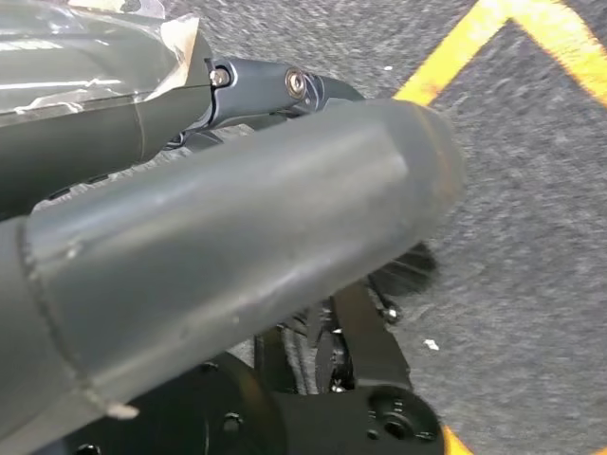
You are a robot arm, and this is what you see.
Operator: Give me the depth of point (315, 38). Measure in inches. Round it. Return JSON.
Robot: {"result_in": 8}
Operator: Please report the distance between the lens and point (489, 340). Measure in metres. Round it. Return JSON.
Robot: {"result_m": 0.24}
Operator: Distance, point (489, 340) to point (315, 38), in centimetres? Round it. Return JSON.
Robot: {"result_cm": 19}
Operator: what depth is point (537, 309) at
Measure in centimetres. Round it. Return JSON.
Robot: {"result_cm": 22}
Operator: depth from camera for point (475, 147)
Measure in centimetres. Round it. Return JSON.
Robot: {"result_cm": 20}
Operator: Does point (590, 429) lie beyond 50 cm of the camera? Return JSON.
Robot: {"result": false}
